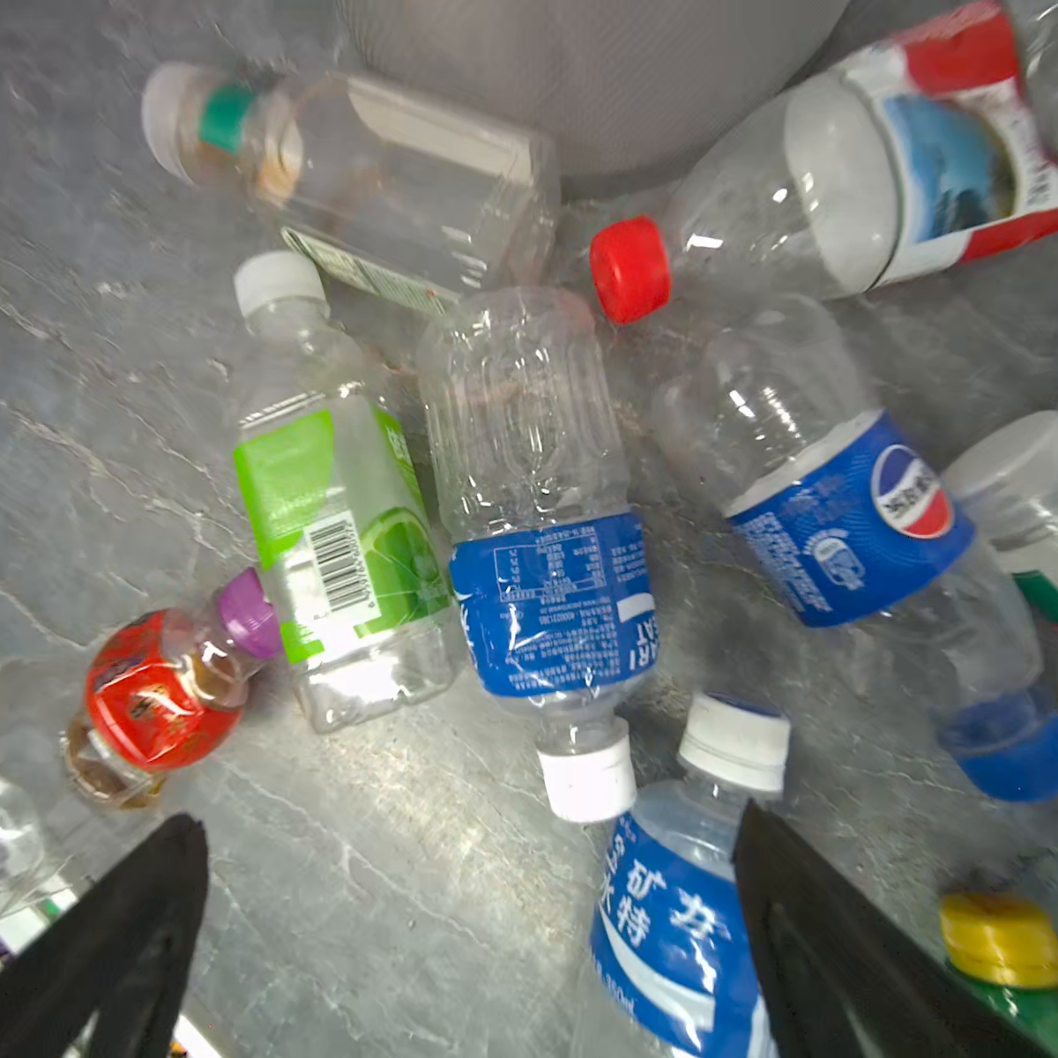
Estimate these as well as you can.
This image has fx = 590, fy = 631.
> If a divider were set up midway between the green bottle located at 998,931 and the blue-labelled bottle located at 533,475, which compartment would the green bottle located at 998,931 end up in, from the camera's view: left or right?
right
> Suppose the green bottle located at 998,931 is rotated so it points at the blue-labelled bottle located at 533,475. Does it then point right or left in the camera's view?
left
